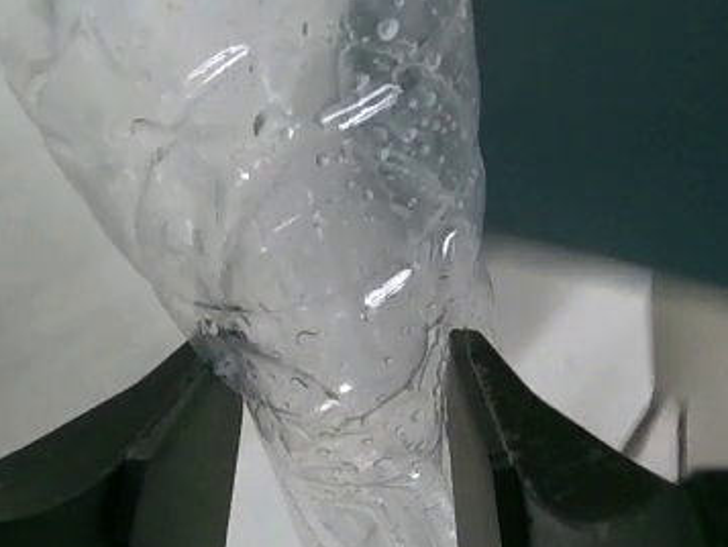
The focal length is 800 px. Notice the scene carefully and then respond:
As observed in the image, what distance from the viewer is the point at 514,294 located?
1.516ft

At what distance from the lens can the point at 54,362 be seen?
0.233m

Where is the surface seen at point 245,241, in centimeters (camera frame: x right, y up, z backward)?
(-2.1, 0.6, -14.2)

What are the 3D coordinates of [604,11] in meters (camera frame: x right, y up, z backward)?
(0.075, 0.082, -0.247)

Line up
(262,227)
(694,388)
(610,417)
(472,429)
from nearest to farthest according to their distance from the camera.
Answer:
(472,429)
(262,227)
(610,417)
(694,388)

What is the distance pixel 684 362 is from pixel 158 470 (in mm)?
718

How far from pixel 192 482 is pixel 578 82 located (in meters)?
0.202

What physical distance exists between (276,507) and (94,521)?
26.3cm

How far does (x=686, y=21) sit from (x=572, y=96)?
0.148ft

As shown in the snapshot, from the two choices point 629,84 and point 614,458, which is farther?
point 629,84

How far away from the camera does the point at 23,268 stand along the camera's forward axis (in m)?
0.220

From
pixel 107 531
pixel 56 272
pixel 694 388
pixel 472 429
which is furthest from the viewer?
pixel 694 388

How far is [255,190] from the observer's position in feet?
0.469

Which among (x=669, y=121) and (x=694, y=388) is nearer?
(x=669, y=121)

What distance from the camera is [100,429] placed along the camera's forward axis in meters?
0.095

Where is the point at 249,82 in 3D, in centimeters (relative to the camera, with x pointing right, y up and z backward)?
(-2.0, 3.4, -14.1)

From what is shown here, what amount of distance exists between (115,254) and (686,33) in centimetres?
18.2

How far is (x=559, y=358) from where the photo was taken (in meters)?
0.532

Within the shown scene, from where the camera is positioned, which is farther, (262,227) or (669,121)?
(669,121)

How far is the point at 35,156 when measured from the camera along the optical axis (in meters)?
0.217

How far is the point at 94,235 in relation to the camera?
0.236 meters

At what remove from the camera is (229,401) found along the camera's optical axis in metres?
0.134

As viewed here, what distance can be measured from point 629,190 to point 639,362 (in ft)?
1.463
